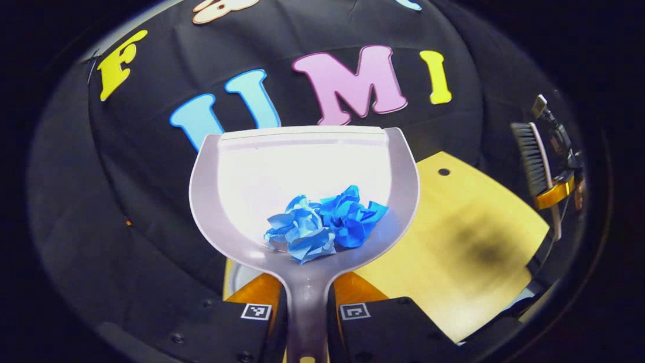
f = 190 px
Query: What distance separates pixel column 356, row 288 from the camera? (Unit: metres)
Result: Roughly 0.090 m.
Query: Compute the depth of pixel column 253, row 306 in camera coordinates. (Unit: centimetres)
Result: Pixel column 253, row 306 sits about 6.3 cm away.
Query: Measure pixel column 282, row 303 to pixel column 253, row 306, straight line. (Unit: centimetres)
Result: It's about 2.0 cm.
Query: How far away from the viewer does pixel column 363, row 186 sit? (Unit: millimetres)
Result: Pixel column 363, row 186 sits about 161 mm away.
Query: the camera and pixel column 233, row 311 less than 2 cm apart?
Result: nope
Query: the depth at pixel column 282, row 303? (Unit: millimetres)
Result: 78 mm or so.
